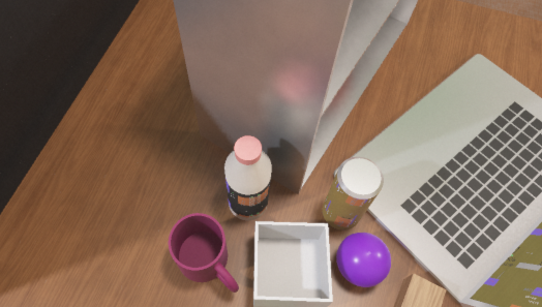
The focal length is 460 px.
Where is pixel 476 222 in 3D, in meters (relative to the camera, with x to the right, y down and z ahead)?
(0.276, 0.092, 0.654)

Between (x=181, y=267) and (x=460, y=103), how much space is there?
0.49 meters

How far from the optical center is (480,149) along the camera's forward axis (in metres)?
0.70

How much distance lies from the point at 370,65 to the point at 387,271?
1.126 ft

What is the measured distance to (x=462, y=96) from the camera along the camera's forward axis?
2.434 ft

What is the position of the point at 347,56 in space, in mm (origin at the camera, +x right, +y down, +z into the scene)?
(84, -108, 511)

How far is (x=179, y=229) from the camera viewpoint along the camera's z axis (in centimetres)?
58.2

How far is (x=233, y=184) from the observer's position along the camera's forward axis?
1.782ft

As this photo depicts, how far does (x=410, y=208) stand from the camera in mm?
658

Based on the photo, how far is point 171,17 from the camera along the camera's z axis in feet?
2.64

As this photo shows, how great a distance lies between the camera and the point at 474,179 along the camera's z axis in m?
0.68

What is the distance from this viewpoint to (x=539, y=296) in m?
0.54

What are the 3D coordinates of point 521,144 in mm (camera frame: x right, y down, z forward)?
(368, -15, 710)

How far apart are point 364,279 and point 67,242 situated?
0.40 meters

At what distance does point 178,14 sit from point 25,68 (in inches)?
12.05

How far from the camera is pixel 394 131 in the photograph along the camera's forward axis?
71.0 centimetres
